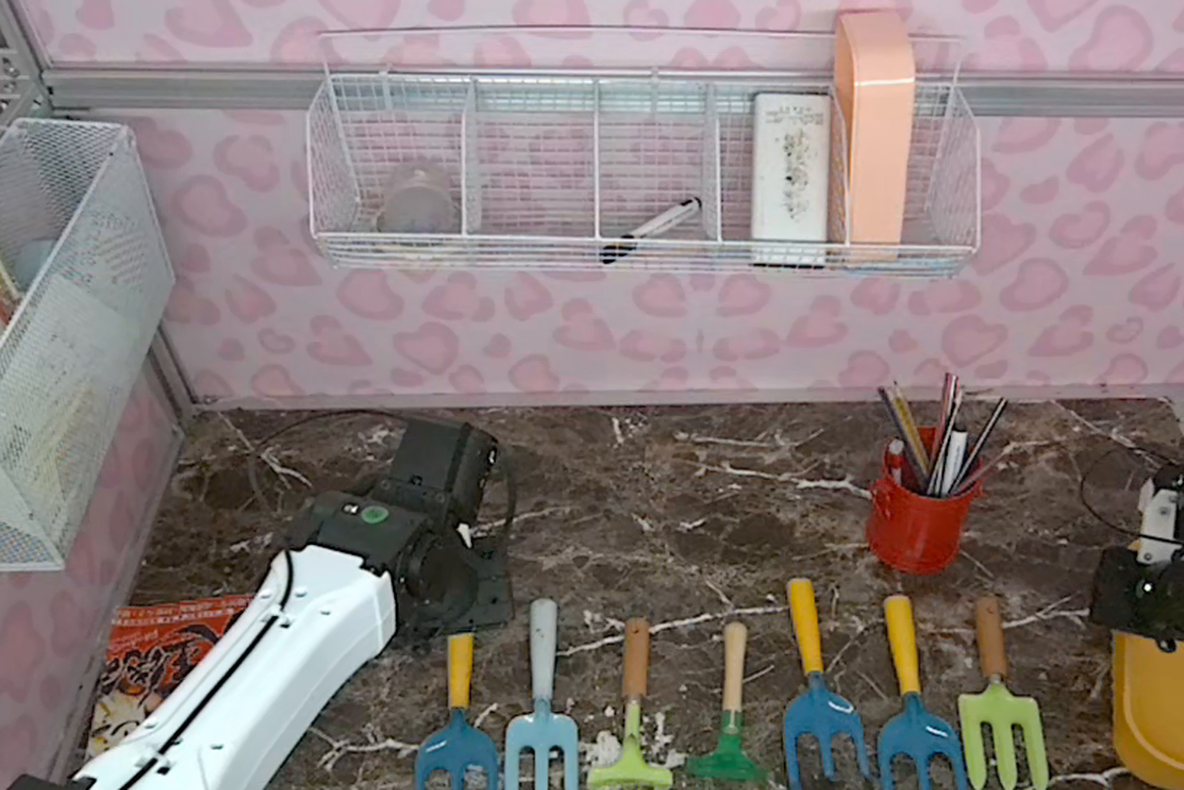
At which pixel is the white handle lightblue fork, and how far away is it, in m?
(542, 731), 0.972 m
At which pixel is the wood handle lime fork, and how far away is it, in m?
(997, 706), 0.985 m
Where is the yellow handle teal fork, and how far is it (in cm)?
(452, 745), 96.4 cm
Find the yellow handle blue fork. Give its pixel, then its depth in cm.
(818, 711), 97.9 cm
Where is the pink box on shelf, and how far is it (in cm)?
(877, 71), 82.9 cm
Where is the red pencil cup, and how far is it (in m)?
(913, 531), 1.050 m
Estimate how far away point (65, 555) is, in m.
0.817
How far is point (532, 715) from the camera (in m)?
0.977
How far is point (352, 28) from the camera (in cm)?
95.0
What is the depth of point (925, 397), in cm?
104.1
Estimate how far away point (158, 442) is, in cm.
124.7
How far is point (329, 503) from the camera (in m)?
0.627
